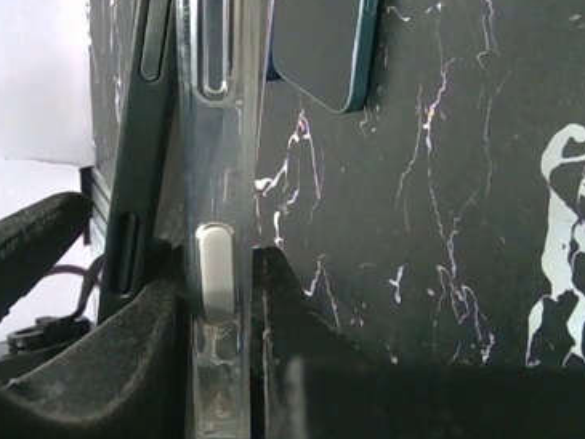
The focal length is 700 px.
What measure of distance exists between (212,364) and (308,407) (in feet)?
0.27

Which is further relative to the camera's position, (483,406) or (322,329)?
(322,329)

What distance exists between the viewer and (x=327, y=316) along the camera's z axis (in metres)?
0.33

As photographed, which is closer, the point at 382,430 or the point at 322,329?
the point at 382,430

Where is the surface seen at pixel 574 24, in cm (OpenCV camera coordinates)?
(7.5, -5.2, 18.5)

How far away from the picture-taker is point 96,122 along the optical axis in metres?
0.69

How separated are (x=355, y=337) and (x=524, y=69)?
0.15 meters

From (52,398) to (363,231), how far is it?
0.23m

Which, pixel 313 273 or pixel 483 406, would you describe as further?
pixel 313 273

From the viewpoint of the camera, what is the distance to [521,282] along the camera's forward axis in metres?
0.22

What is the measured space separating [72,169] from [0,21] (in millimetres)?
170

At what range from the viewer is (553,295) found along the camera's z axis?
207mm

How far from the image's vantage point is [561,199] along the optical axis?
19.8 cm

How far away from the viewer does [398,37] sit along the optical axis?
0.25 metres

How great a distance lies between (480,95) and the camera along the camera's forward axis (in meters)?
0.22

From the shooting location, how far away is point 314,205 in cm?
32.3

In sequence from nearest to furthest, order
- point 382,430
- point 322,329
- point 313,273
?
point 382,430 < point 322,329 < point 313,273

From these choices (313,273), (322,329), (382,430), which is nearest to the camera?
(382,430)

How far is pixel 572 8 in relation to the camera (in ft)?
0.60

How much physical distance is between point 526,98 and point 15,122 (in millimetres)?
605

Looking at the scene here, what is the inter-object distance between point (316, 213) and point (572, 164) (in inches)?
5.78

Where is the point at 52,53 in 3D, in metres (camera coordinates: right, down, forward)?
(-0.243, -0.168, 0.682)

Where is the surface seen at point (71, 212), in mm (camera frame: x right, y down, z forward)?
(-51, -2, 158)
